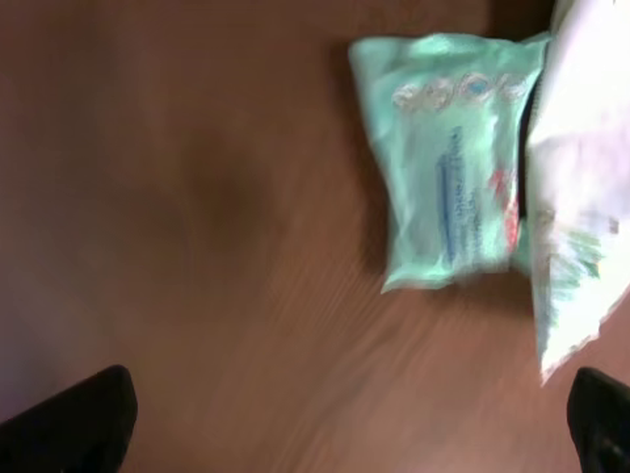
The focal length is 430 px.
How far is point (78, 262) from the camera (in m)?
0.29
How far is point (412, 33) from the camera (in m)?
0.21
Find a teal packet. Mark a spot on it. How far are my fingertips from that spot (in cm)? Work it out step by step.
Where the fingertips would meet: at (344, 391), depth: about 9.5 cm
Teal packet: at (446, 84), depth: about 17.7 cm
Ahead = object depth - fingertip depth = 17.7 - 9.5 = 8.2 cm
Right of the fingertips: about 4.3 cm
Down from the fingertips: about -9.7 cm
Total distance = sqrt(ahead^2 + right^2 + down^2) = sqrt(8.2^2 + 4.3^2 + (-9.7)^2) = 13.4 cm
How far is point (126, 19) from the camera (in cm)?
23.7
